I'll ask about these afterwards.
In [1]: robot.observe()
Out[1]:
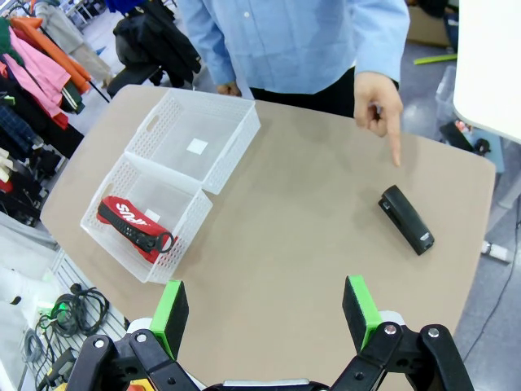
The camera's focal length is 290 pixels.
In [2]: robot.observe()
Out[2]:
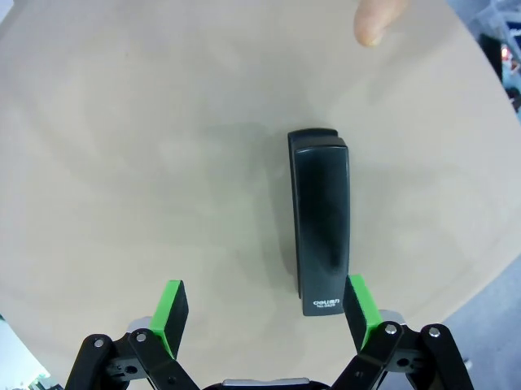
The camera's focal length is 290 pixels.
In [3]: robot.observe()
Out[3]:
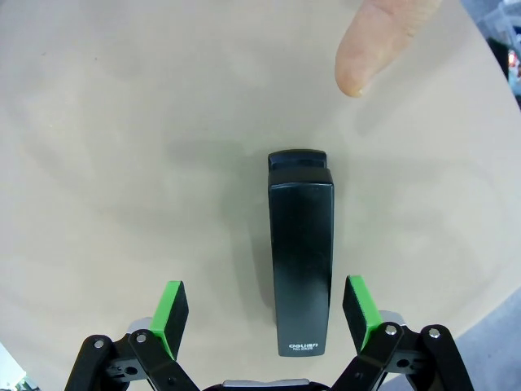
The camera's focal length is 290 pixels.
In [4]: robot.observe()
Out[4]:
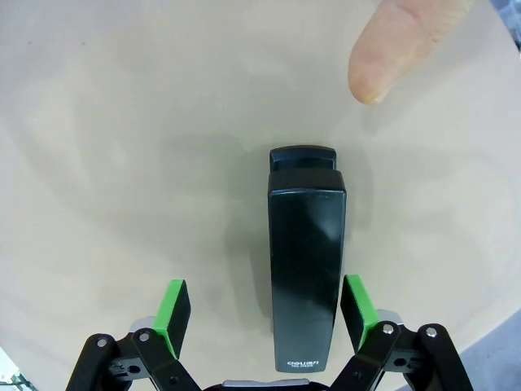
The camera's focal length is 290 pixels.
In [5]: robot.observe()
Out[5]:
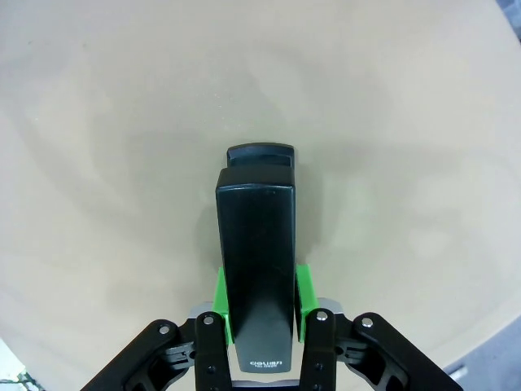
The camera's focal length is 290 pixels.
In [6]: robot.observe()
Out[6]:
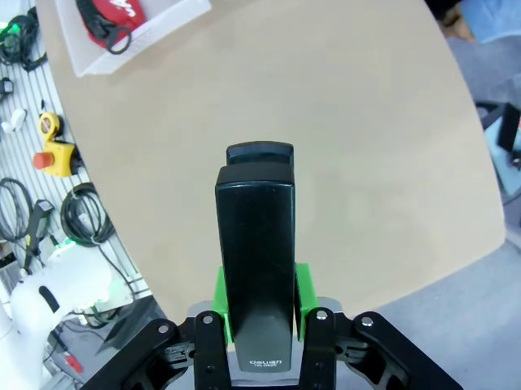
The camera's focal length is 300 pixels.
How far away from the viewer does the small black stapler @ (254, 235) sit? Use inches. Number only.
4.2
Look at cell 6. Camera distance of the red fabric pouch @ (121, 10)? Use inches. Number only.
12.6
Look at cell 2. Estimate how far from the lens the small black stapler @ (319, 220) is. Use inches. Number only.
5.9
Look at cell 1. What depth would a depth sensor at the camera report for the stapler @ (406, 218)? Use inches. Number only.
16.7
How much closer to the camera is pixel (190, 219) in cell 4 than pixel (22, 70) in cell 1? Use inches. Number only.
41.3
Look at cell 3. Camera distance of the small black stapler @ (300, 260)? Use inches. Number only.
5.0
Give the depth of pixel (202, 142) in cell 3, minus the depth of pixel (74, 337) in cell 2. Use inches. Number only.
-3.3
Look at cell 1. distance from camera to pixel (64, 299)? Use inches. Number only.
31.0
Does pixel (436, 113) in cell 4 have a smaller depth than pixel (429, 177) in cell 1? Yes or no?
yes
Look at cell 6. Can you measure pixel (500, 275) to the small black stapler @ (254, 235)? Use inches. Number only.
72.6
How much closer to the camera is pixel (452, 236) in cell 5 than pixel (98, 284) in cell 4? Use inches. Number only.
1.5
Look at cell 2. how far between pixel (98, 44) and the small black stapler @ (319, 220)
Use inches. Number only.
8.3
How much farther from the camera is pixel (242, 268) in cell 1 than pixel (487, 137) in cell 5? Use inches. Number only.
15.9
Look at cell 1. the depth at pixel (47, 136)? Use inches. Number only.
63.1
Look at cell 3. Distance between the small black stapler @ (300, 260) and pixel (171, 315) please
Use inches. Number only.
2.4
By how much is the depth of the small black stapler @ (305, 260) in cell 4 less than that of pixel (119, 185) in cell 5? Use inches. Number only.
2.2
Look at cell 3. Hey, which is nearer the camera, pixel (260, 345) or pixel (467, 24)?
pixel (467, 24)
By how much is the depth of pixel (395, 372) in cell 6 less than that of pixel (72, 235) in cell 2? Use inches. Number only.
5.6
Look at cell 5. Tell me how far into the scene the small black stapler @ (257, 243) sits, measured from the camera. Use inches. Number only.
4.2
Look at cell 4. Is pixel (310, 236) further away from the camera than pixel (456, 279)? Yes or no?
no
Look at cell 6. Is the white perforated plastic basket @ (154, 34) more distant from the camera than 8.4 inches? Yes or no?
yes
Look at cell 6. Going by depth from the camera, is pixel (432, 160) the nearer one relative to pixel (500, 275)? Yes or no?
yes
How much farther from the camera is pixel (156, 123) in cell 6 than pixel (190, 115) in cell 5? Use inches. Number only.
10.6
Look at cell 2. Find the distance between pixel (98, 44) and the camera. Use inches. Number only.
7.3
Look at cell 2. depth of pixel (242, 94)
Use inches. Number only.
7.3
